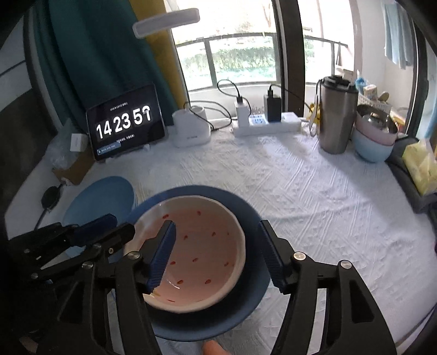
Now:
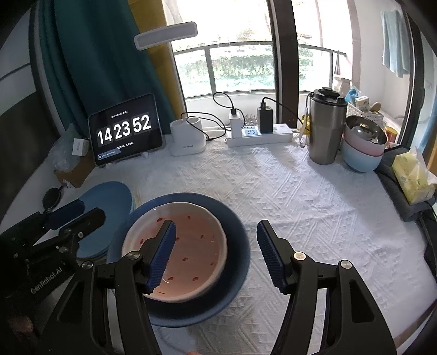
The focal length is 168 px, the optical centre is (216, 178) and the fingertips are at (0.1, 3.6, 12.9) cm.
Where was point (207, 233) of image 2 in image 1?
[220, 230]
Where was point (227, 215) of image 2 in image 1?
[244, 208]
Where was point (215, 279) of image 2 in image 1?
[235, 282]
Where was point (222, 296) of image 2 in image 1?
[243, 302]
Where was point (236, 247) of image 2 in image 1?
[255, 243]
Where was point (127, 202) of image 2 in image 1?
[128, 198]
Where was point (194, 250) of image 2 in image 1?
[205, 249]
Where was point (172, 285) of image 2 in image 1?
[183, 291]
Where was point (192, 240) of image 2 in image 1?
[203, 238]
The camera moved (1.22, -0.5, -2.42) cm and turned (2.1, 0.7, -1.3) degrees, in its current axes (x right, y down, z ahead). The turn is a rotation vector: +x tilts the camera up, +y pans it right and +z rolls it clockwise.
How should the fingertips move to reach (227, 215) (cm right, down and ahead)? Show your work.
Match in image 1: (244, 208)
Lens distortion: small
With the camera's turn undone = (244, 208) rotated by (-2.1, -0.7, 1.3) degrees = (241, 215)
Shift in x = 241 - 227 = 14 px
Pixels from centre = 241 - 216 = 25 px
Depth = (focal length * move right - pixels from centre * move ahead) / shift = (168 * 1.22 - 25 * (-2.42)) / 14 = (204.96 - (-60.5)) / 14 = 265.46 / 14 = 19.0 cm
Right of the camera: about 1.4 cm
Down from the camera: about 4.3 cm
From the fingertips = (right, down, depth) - fingertips = (1.4, 4.3, 19.0) - (0.1, 3.6, 12.9) = (1.3, 0.7, 6.1) cm
Would closing now pinch that exact spot? no
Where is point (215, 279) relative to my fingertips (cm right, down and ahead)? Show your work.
Match in image 1: (235, 282)
Lens distortion: too large to triangulate
Depth: about 13.2 cm
Right of the camera: about -0.1 cm
Down from the camera: about 9.1 cm
From the fingertips = (right, down, depth) - fingertips = (-0.1, 9.1, 13.2) - (0.1, 3.6, 12.9) = (-0.2, 5.5, 0.3) cm
Would closing now pinch that exact spot? no
